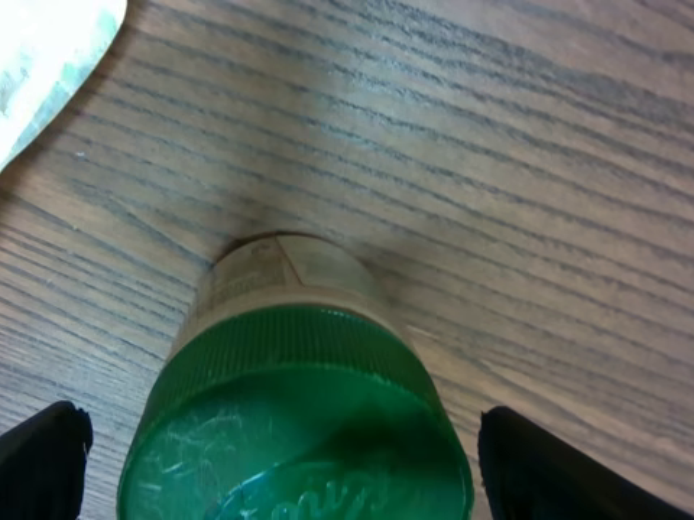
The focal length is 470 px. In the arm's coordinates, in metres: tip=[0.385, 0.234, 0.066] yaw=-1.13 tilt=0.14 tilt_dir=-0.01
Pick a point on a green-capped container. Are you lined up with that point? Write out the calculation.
Green-capped container: at (295, 428)
Spot straight below the gripper: (292, 430)
Error right in the picture ~ -0.001 m
Error up in the picture ~ 0.010 m
Picture right, in the arm's axes = (cos(yaw), sin(yaw)) = (cos(-1.13), sin(-1.13)) = (0.427, -0.904)
Picture up, in the arm's axes = (-sin(yaw), cos(yaw)) = (0.904, 0.427)
Move = error right * picture right + error up * picture up = -0.001 * (0.427, -0.904) + 0.010 * (0.904, 0.427) = (0.009, 0.005) m
New position = tip + move = (0.385, 0.234) + (0.009, 0.005) = (0.394, 0.239) m
Distance to move = sqrt(0.009**2 + 0.005**2) = 0.010 m
Lined up (within 0.02 m)? 0.010 < 0.02, so yes
